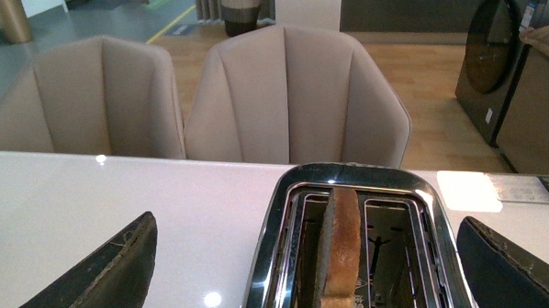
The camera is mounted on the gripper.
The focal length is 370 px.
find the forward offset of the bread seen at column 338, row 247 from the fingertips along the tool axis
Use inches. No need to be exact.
About 3 in along the axis.
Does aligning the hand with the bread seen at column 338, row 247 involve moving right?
yes
